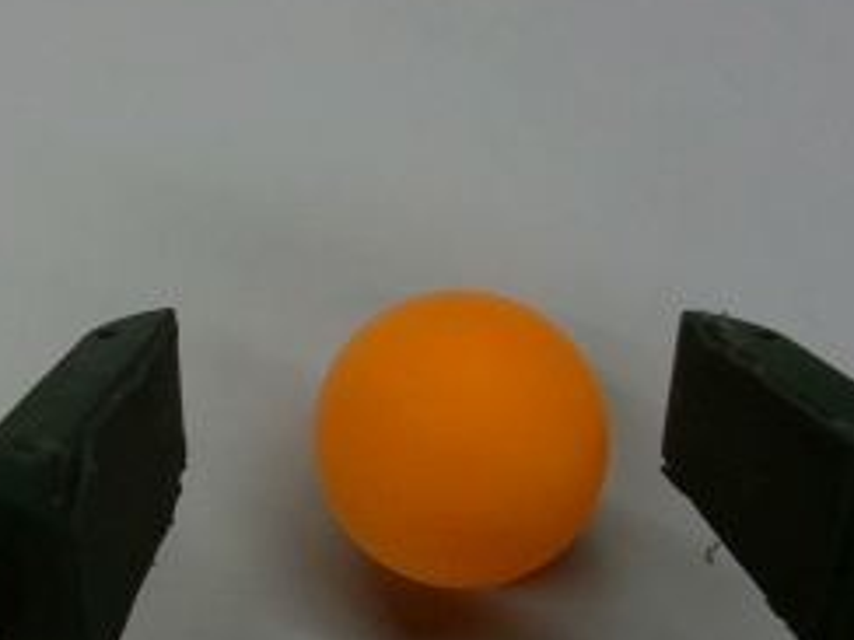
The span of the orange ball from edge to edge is 0.039 meters.
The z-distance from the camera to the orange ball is 0.093 meters.
